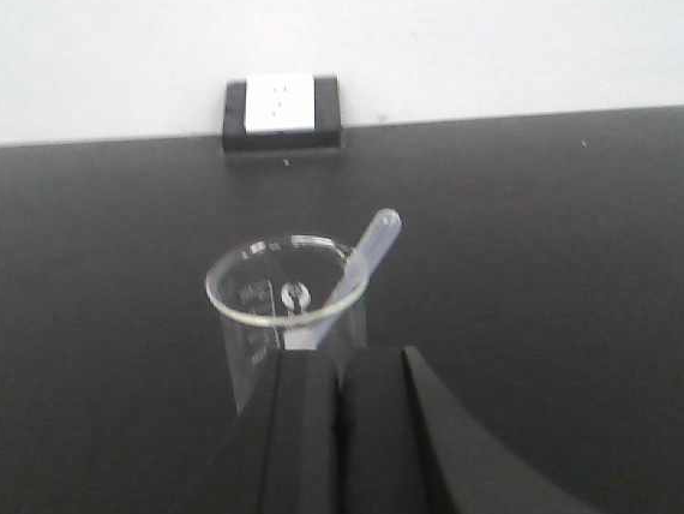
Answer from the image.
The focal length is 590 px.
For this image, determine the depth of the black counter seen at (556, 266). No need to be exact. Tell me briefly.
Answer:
About 46 centimetres.
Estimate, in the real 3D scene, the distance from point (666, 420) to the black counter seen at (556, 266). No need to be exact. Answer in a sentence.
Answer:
The distance is about 16 centimetres.
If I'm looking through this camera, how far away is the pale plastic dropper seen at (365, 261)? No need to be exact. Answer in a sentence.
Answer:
That's 26 centimetres.
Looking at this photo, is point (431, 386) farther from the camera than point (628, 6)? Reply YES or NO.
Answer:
NO
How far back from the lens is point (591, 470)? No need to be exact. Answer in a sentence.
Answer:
I'd estimate 29 centimetres.
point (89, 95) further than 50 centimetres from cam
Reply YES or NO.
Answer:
YES
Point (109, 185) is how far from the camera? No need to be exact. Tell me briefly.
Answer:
Somewhere near 67 centimetres.
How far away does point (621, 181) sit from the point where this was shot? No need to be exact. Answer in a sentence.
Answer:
Point (621, 181) sits about 59 centimetres away.
